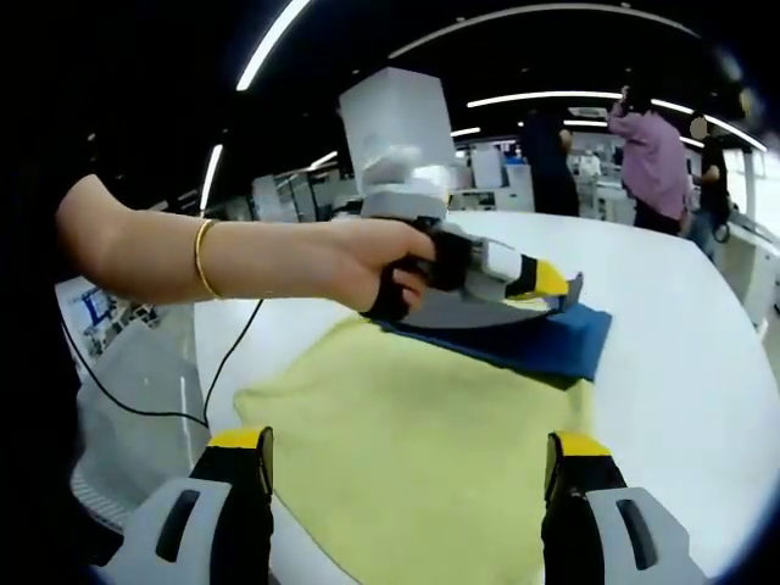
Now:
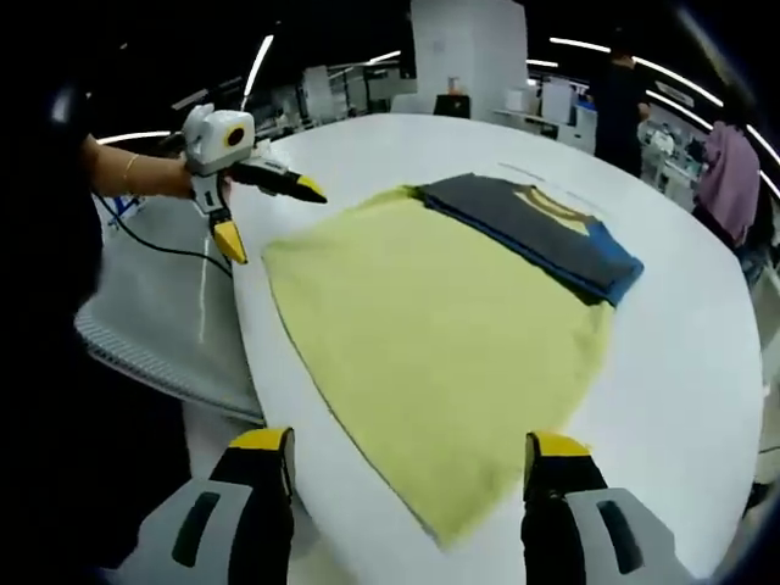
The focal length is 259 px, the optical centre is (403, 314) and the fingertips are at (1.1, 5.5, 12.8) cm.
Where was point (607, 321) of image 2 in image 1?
[588, 397]
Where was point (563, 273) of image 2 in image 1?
[532, 366]
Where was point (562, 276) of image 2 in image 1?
[531, 369]
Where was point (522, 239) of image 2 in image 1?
[484, 344]
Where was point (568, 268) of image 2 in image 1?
[536, 358]
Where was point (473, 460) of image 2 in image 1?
[485, 570]
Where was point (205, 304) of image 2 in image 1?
[189, 463]
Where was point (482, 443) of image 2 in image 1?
[489, 556]
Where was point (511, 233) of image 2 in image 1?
[472, 341]
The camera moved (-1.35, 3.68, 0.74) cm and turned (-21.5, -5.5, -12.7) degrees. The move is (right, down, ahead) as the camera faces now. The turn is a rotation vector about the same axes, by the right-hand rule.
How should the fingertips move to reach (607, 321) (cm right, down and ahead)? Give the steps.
Match in image 1: (588, 397)
Lens distortion: too large to triangulate
Depth by eye ≈ 18.4 cm
Right of the camera ≈ 18.6 cm
Down from the camera ≈ 0.6 cm
From the fingertips = (right, down, depth) − fingertips = (18.6, 0.6, 18.4) − (1.1, 5.5, 12.8) = (17.5, -4.9, 5.6) cm
Would closing now pinch that exact spot? no
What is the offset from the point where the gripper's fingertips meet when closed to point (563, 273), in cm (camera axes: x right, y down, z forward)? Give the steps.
Match in image 1: (532, 366)
Lens distortion: too large to triangulate
Depth by eye ≈ 22.8 cm
Right of the camera ≈ 16.4 cm
Down from the camera ≈ -4.2 cm
From the fingertips = (right, down, depth) − fingertips = (16.4, -4.2, 22.8) − (1.1, 5.5, 12.8) = (15.3, -9.7, 10.0) cm
Would closing now pinch that exact spot? no
